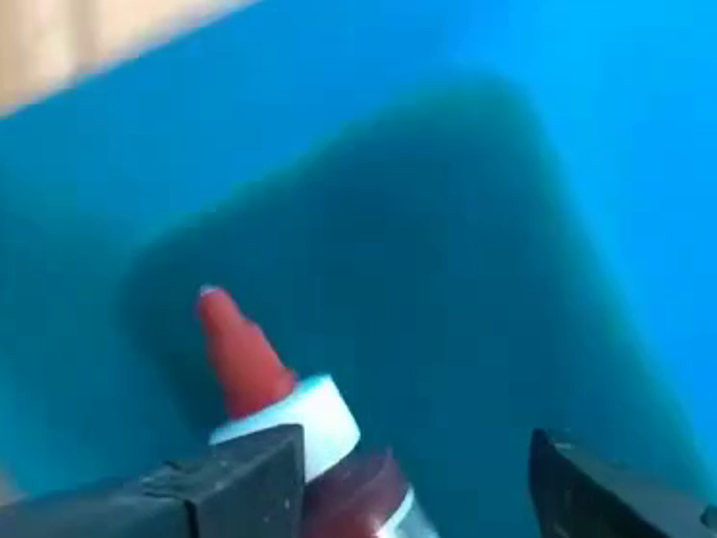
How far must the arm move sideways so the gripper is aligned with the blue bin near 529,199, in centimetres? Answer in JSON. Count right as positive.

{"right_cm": 2.7}

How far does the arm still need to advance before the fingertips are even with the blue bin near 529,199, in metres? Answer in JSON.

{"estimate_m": 0.052}

